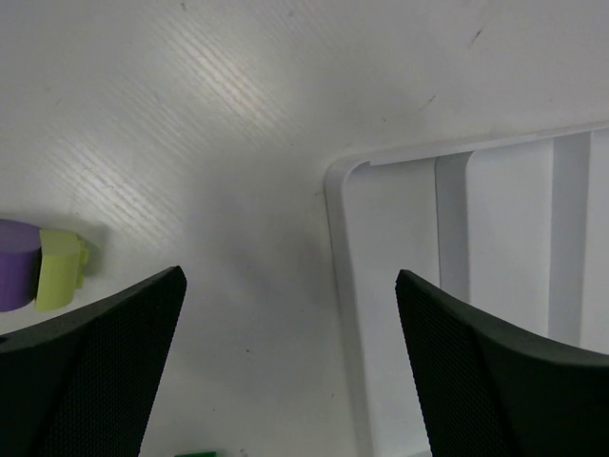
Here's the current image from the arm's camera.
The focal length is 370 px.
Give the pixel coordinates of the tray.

(x=335, y=180)

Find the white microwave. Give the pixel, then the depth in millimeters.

No white microwave in view

